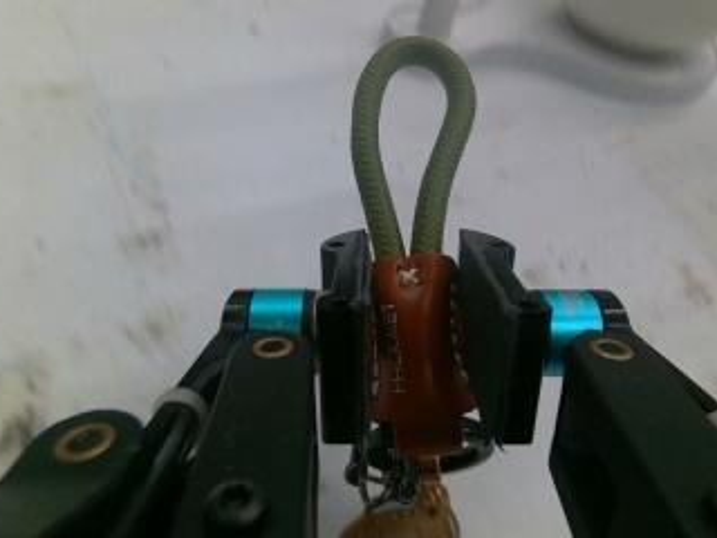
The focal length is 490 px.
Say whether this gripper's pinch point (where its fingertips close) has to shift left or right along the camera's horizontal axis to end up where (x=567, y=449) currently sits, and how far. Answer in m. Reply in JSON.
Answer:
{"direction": "right", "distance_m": 0.021}

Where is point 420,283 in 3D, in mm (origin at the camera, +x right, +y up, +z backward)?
(13, -3, -101)

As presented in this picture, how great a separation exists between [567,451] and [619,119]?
266 mm

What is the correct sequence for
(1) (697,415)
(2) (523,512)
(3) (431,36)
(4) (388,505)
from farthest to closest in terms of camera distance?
(3) (431,36)
(2) (523,512)
(4) (388,505)
(1) (697,415)

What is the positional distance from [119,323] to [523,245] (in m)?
0.16

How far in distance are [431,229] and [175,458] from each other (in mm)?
71

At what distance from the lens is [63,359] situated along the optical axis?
0.472 ft

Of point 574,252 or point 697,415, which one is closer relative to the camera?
point 697,415

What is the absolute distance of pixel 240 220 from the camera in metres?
0.19

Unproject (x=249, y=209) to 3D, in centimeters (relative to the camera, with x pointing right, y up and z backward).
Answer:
(-4.3, 2.3, -19.2)

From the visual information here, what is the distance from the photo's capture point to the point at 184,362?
0.15 m

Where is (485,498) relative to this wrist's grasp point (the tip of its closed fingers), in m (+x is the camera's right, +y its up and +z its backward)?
(0.024, -0.060, -0.026)

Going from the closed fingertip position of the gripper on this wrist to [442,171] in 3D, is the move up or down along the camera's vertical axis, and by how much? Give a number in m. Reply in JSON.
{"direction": "up", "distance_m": 0.030}

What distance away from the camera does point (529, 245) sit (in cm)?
20.5

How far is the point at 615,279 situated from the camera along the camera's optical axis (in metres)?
0.20

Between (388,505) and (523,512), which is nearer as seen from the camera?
(388,505)

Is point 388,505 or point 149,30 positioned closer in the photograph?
point 388,505

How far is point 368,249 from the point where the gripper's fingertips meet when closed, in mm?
15

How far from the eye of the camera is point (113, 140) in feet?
0.66

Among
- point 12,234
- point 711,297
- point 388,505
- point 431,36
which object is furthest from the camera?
point 431,36

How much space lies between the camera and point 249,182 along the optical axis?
20.1cm

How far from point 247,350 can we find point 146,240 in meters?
0.12

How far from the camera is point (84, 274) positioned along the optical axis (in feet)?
0.53

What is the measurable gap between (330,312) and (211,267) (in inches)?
4.06

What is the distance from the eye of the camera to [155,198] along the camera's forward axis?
7.37 inches

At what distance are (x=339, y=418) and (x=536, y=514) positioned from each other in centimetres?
8.7

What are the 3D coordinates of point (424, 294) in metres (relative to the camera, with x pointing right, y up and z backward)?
(0.014, -0.005, -0.100)
